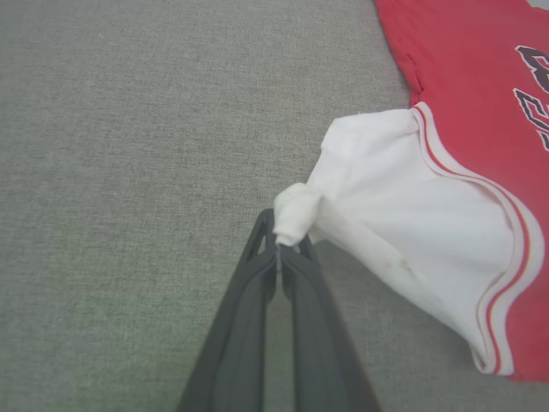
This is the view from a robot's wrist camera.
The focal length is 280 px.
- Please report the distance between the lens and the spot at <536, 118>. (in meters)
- 0.197 m
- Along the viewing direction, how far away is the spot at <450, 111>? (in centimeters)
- 18.9 cm
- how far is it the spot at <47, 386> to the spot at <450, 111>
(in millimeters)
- 272 mm
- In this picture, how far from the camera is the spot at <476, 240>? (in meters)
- 0.130 m
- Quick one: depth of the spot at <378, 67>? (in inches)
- 8.1 in
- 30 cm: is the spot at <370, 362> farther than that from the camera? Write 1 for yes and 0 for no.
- 0
